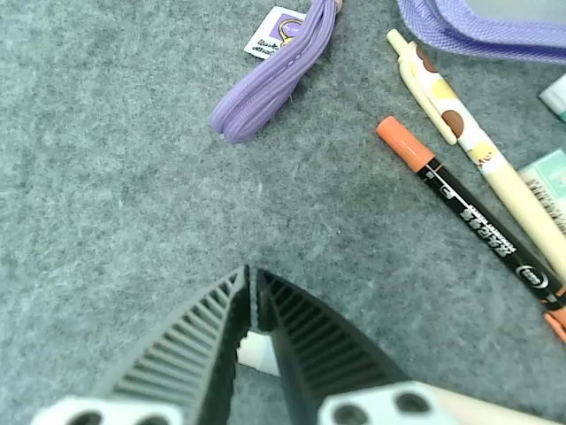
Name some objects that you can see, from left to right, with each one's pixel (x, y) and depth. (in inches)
purple cord: [250, 104]; 6.4 in
purple zippered pouch: [424, 19]; 6.9 in
cream retractable pen: [453, 119]; 6.8 in
black orange marker: [540, 280]; 6.1 in
green white eraser: [546, 177]; 6.5 in
green white eraser: [554, 96]; 7.0 in

